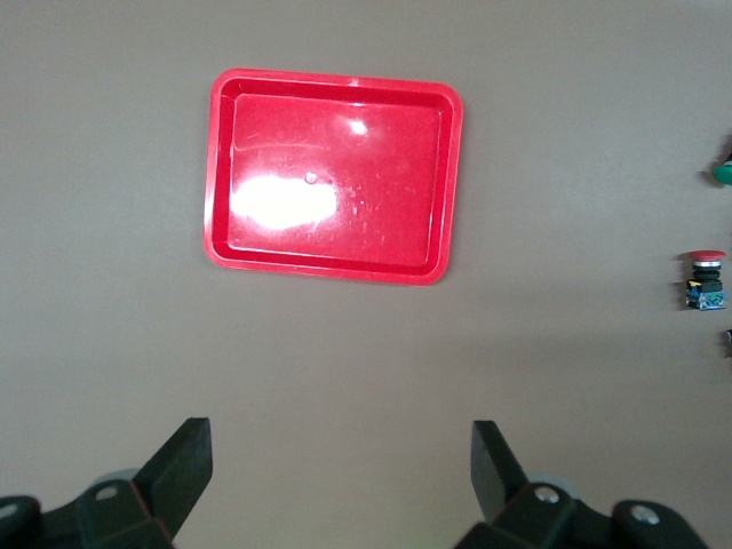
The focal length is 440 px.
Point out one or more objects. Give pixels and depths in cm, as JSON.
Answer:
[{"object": "red tray", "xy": [332, 173], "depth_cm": 61.3}]

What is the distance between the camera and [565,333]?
2.060 ft

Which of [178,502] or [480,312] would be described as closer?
[178,502]

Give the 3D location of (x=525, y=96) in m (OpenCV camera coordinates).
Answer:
(0.211, -0.247, 0.597)

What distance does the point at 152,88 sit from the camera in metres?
0.610

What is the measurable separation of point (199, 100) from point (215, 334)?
330 millimetres

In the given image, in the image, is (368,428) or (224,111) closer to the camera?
(224,111)

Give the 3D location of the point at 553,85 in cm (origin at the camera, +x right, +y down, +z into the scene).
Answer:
(24.7, -26.2, 59.4)

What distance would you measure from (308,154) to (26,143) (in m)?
0.401

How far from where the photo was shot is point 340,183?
2.014ft

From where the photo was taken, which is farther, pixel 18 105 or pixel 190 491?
pixel 18 105

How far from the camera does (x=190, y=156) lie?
61.8 cm

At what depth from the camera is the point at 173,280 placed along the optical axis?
63.7cm

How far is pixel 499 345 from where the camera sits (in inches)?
24.89

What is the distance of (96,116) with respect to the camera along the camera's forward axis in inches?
24.25

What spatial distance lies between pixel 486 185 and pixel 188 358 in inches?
19.45

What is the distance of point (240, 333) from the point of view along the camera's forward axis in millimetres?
641

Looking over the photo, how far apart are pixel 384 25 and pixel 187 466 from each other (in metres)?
0.613
